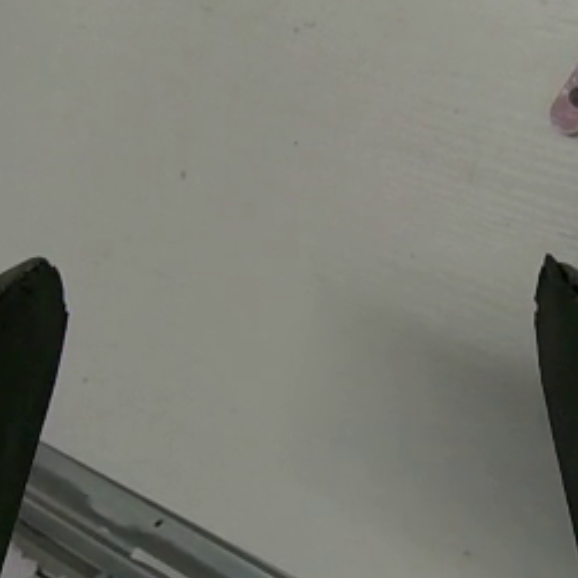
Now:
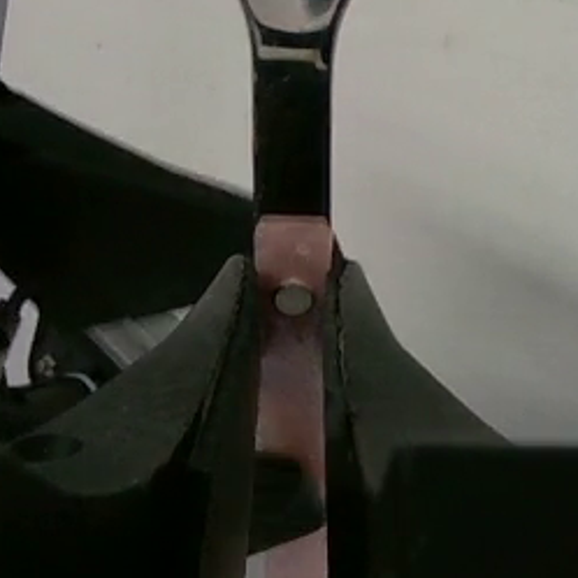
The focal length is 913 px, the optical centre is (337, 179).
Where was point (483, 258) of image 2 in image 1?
[29, 152]
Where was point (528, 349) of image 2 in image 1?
[77, 233]
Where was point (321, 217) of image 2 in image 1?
moved
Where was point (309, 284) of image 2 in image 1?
moved
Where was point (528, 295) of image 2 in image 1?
[71, 181]
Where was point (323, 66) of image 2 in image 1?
moved
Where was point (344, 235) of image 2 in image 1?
out of view
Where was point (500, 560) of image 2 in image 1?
on the gripper
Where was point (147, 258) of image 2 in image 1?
moved
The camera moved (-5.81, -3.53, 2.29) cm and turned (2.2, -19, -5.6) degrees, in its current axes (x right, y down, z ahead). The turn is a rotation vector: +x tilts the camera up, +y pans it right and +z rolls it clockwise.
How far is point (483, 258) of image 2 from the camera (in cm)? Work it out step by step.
In image 1: (29, 152)
Lens distortion: small
With the camera's turn undone = (29, 152) rotated by (-2.2, 19, 5.6) degrees = (345, 174)
Shift in x = 345 - 483 = -138 px
Pixels from centre = 345 - 337 = 8 px
Depth = (focal length * move right - pixels from centre * move ahead) / shift = (913 * (-5.81) - 8 * 2.29) / (-138) = (-5304.53 - 18.32) / (-138) = -5322.85 / (-138) = 38.6 cm
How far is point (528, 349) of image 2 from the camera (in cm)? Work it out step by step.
In image 1: (77, 233)
Lens distortion: small
With the camera's turn undone = (77, 233) rotated by (-2.2, 19, 5.6) degrees = (380, 256)
Shift in x = 380 - 528 = -148 px
Pixels from centre = 380 - 337 = 43 px
Depth = (focal length * move right - pixels from centre * move ahead) / shift = (913 * (-5.81) - 43 * 2.29) / (-148) = (-5304.53 - 98.47) / (-148) = -5403 / (-148) = 36.5 cm
